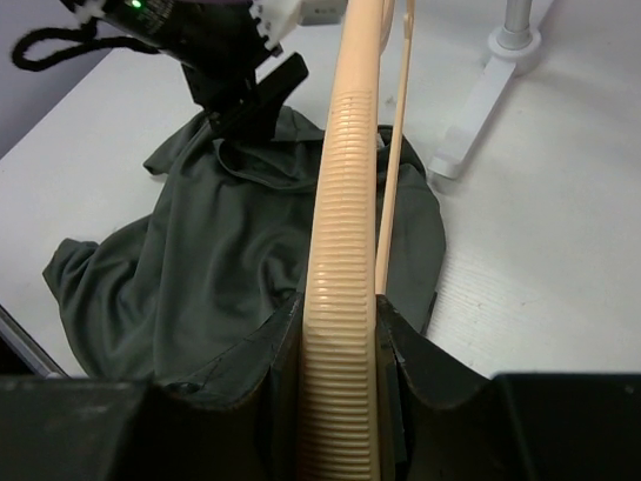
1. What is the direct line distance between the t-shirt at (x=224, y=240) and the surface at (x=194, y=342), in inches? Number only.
4.2
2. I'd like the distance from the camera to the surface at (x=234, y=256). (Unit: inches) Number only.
18.4
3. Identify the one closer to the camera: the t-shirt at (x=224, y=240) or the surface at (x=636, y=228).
surface at (x=636, y=228)
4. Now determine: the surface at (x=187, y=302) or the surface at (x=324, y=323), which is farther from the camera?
surface at (x=187, y=302)
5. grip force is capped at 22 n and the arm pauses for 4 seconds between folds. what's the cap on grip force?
it's capped at 22 n.
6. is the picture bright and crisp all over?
no, it's a bit dim and grainy, with some soft focus in places.
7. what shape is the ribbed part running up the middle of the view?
it's a long, narrow strip that curves away toward the top.
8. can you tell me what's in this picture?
a dark greyish-green piece of fabric lies crumpled on a white surface, with a tan ribbed gripper finger in front and black robot or gripper parts around it.
